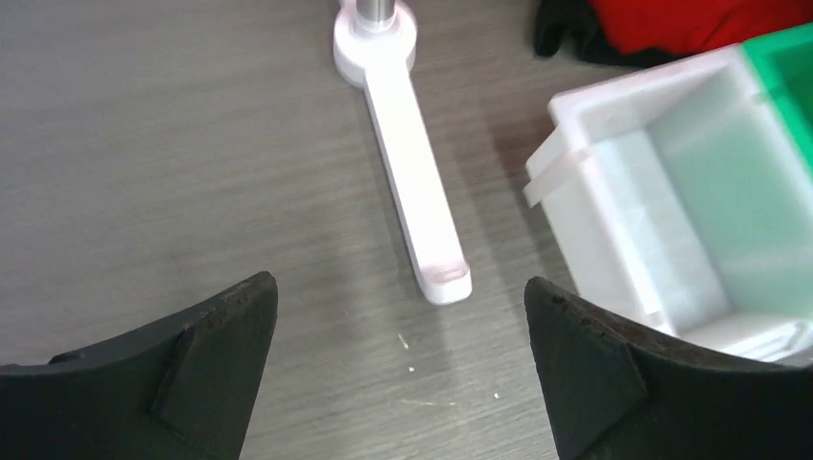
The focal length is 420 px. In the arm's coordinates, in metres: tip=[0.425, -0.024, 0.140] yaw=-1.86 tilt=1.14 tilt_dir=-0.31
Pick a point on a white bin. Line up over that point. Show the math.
White bin: pixel (670, 186)
Where the gripper would land: (391, 310)
Offset right in the image ≈ 0.199 m
Offset up in the image ≈ 0.088 m
Image right, in the arm's axes = (cos(yaw), sin(yaw)) = (cos(-1.86), sin(-1.86)) = (-0.285, -0.958)
Image up, in the arm's axes = (-sin(yaw), cos(yaw)) = (0.958, -0.285)
Move = offset right * image right + offset up * image up = 0.199 * (-0.285, -0.958) + 0.088 * (0.958, -0.285) = (0.028, -0.216) m
Target = tip + move = (0.425, -0.024) + (0.028, -0.216) = (0.453, -0.240) m
Length of the move = sqrt(0.028^2 + (-0.216)^2) = 0.218 m
Already lined up (within 0.02 m)? 0.218 >= 0.02, so no
